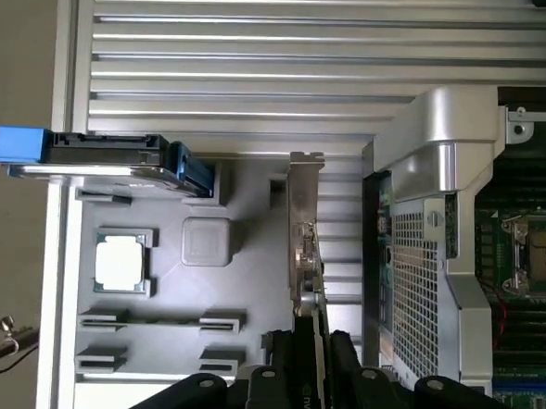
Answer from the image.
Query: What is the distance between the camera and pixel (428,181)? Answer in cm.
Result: about 21.2 cm
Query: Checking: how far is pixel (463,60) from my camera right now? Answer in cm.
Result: about 36.7 cm
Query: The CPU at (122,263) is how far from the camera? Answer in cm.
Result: about 33.9 cm
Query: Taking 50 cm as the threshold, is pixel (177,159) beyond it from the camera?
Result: no
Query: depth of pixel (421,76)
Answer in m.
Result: about 0.366 m
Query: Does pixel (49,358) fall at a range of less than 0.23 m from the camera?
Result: no
